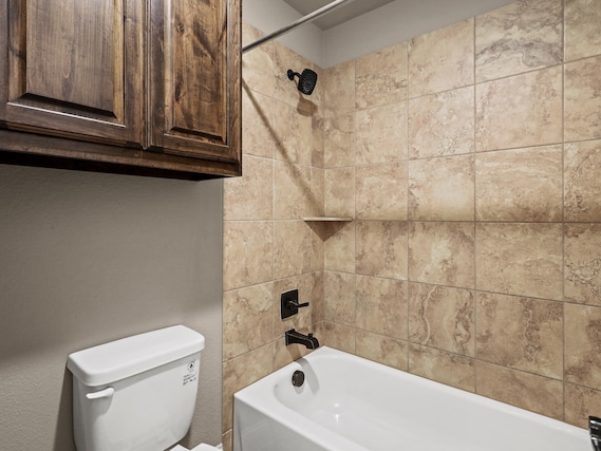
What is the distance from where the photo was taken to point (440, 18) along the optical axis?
5.54 ft

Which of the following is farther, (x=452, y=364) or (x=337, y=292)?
(x=337, y=292)

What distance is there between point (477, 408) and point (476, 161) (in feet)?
3.74

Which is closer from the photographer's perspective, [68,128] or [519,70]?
[68,128]

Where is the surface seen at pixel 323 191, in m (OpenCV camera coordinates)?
(0.15, -0.21, 2.16)

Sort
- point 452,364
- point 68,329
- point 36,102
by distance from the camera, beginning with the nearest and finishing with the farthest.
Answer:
point 36,102
point 68,329
point 452,364

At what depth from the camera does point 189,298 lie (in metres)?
1.45

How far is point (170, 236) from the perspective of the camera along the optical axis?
4.50ft

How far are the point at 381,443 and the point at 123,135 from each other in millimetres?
1772

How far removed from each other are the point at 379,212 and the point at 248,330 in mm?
941

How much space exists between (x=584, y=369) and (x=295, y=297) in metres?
1.32

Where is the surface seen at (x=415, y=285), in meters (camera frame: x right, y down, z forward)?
(0.60, 0.32, 1.79)

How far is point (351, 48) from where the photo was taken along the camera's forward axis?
203 cm

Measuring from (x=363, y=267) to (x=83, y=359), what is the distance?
1.40 meters

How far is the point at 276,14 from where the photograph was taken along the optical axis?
1.82 m

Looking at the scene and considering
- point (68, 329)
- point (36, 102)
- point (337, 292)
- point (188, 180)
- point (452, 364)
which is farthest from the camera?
point (337, 292)

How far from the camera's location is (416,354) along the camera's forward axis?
1795 millimetres

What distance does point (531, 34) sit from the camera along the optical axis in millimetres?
1441

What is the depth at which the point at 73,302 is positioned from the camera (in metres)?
1.12

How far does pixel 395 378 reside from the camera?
1814 mm

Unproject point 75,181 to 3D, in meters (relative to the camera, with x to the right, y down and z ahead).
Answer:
(-0.73, -0.14, 1.11)

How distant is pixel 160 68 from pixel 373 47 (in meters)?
1.39

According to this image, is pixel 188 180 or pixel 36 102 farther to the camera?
pixel 188 180
